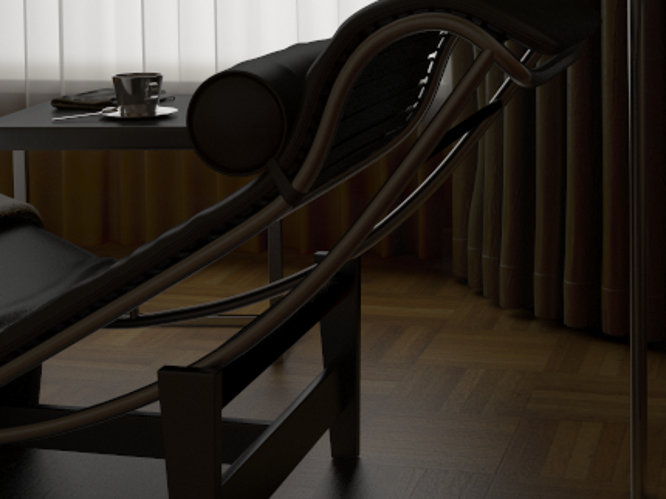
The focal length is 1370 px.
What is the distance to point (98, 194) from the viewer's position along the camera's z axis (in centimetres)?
375

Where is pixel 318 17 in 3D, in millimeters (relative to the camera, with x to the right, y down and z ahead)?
(-40, -591, 3487)

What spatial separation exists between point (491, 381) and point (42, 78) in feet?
5.48

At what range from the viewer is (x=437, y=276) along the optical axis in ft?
11.5

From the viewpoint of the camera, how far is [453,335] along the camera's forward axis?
300cm

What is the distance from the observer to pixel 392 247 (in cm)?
353

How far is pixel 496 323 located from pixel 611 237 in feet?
1.19

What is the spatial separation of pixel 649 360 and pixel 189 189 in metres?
1.39

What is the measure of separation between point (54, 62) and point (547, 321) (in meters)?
1.55

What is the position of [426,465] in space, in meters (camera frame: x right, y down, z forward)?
(0.15, 0.34, 2.30)

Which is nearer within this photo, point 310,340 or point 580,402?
point 580,402

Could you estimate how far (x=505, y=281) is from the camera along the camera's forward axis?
10.2 feet

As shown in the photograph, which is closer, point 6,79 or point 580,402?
point 580,402

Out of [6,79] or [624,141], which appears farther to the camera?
[6,79]

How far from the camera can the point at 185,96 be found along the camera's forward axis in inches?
117

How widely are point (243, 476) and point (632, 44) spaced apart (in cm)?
82

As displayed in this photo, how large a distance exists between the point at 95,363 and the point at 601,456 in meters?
1.10

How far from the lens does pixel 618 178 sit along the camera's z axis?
282cm

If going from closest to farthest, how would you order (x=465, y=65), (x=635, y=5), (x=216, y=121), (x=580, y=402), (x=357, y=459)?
(x=216, y=121)
(x=635, y=5)
(x=357, y=459)
(x=580, y=402)
(x=465, y=65)

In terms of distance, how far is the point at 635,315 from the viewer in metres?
2.08

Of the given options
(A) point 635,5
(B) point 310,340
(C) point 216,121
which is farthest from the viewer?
(B) point 310,340

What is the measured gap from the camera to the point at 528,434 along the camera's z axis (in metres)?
2.42

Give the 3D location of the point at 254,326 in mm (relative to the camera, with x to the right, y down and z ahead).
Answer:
(-93, 89, 1686)
